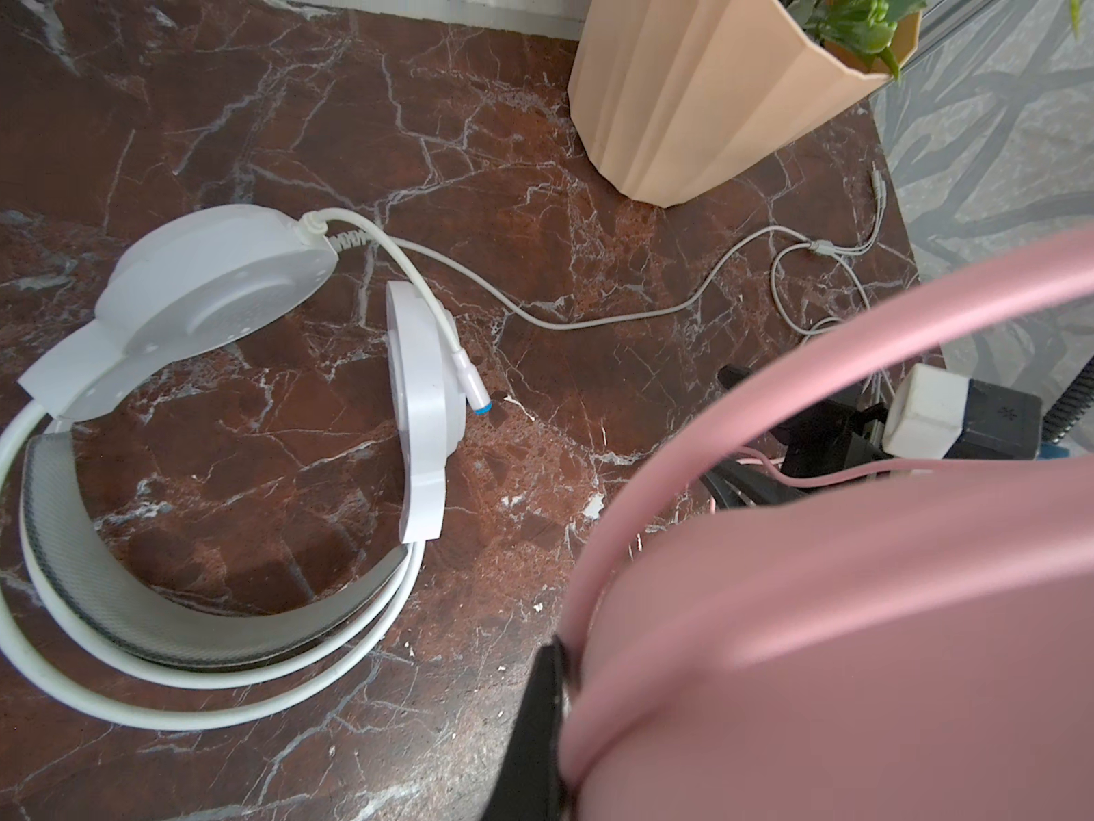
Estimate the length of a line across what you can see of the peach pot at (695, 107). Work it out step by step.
Actual span ~ 20.4 cm
Opposite edges: (569, 103), (854, 103)
Apparent span = 854 - 569 = 285 px
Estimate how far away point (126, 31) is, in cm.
26.5
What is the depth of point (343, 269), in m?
0.298
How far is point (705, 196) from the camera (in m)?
0.456
